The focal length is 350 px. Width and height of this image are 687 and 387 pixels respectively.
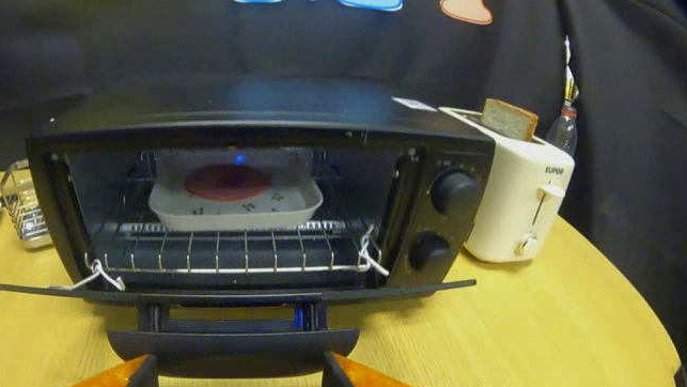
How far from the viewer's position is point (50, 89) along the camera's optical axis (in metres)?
0.501

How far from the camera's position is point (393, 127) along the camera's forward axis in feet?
0.666

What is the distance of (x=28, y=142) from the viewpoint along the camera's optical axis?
0.136m

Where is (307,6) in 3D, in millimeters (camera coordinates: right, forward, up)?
(-43, 633, 445)

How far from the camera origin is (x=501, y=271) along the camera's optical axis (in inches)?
15.09

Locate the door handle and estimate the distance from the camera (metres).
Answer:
(233, 346), 0.131 metres

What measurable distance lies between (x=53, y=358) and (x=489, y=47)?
108.3cm

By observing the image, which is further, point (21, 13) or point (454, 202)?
point (21, 13)

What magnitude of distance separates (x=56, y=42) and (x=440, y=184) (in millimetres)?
744

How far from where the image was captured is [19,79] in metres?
0.457

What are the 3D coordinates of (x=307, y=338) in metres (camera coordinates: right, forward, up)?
(-0.013, 0.141, -0.072)

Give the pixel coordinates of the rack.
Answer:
(237, 249)

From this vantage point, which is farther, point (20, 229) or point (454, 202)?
point (20, 229)

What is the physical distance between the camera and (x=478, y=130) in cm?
23.8

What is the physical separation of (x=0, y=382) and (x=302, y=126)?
0.313 meters

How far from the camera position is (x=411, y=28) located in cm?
72.5

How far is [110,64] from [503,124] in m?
0.694

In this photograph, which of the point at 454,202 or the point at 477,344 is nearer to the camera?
the point at 454,202

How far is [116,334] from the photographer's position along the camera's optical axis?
11.8cm
